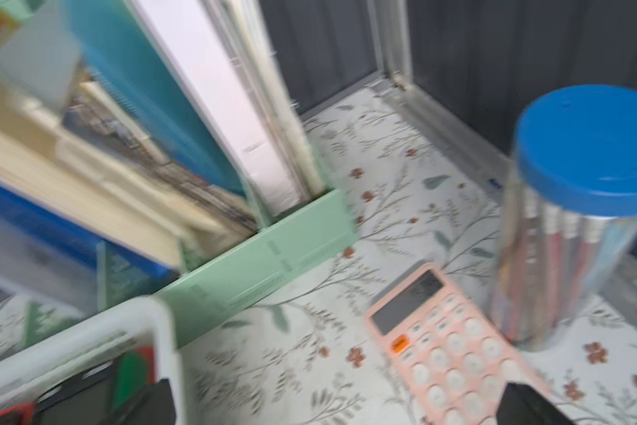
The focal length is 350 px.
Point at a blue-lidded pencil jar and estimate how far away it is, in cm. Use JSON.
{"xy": [601, 140], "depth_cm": 16.2}
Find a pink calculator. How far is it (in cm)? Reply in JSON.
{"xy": [444, 361], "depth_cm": 30.7}
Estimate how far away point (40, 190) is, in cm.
28.9
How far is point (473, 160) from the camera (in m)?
0.445
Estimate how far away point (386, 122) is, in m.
0.528
